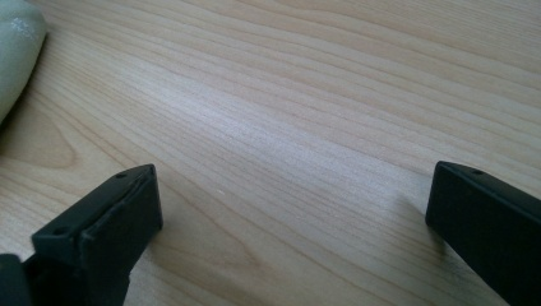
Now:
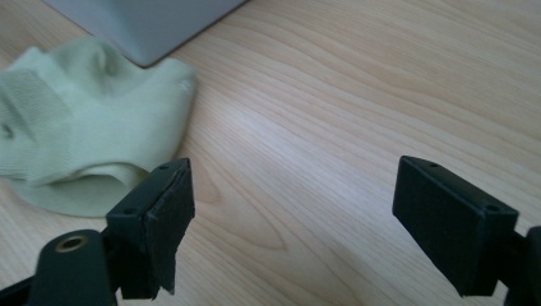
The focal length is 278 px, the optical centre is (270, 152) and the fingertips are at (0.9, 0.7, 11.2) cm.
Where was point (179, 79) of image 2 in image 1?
[5, 16]
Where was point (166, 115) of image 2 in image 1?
out of view
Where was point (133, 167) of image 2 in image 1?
out of view
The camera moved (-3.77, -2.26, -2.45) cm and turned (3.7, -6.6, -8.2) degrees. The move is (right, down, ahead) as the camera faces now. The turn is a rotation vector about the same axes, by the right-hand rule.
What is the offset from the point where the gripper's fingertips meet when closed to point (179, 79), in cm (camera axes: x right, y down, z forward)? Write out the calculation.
In image 1: (5, 16)
Lens distortion: small
With the camera's turn undone = (5, 16) rotated by (-3.7, 6.6, 8.2) degrees = (84, 19)
Parallax in x = 84 - 179 = -95 px
Pixels from centre = 84 - 270 = -186 px
Depth = (focal length * move right - pixels from centre * move ahead) / parallax = (278 * (-3.77) - (-186) * (-2.45)) / (-95) = (-1048.06 - 455.7) / (-95) = -1503.76 / (-95) = 15.8 cm
Right of the camera = (x - centre x) * depth / focal length = (179 - 270) * 15.8 / 278 = -5.2 cm
Down from the camera = (y - centre y) * depth / focal length = (79 - 152) * 15.8 / 278 = -4.1 cm
From the fingertips = (right, down, depth) - fingertips = (-5.2, -4.1, 15.8) - (0.9, 0.7, 11.2) = (-6.1, -4.8, 4.6) cm
Is that point where the fingertips would close? no
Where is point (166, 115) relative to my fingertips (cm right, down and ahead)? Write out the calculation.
In image 1: out of view, so can't triangulate
Depth: about 14.6 cm
Right of the camera = (x - centre x) * depth / focal length = (166 - 270) * 14.6 / 278 = -5.5 cm
Down from the camera = (y - centre y) * depth / focal length = (115 - 152) * 14.6 / 278 = -1.9 cm
From the fingertips = (right, down, depth) - fingertips = (-5.5, -1.9, 14.6) - (0.9, 0.7, 11.2) = (-6.4, -2.6, 3.4) cm
Is that point where the fingertips would close? no
